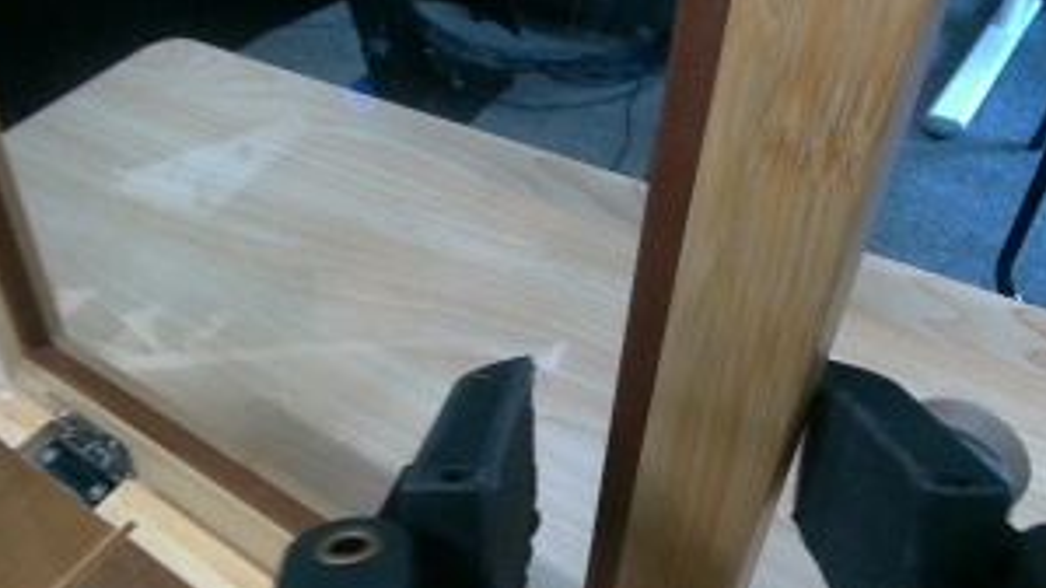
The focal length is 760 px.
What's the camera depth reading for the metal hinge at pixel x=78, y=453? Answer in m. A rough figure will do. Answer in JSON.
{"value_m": 0.21}

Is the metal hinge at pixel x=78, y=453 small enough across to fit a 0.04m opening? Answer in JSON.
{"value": true}

